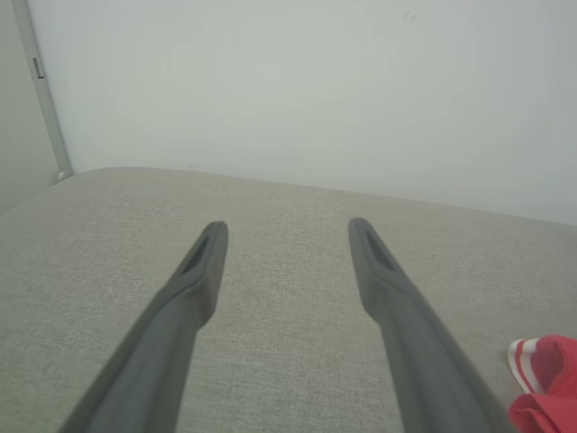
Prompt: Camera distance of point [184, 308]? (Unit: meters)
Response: The camera is 0.074m from point [184, 308].

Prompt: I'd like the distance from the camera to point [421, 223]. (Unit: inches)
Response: Approximately 15.5in.

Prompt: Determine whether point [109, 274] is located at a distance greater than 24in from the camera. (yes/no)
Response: No.

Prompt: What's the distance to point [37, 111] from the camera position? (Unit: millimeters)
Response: 602mm from the camera.

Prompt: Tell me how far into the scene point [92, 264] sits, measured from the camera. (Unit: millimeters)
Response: Roughly 287mm.

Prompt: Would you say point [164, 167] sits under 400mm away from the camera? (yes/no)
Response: No.

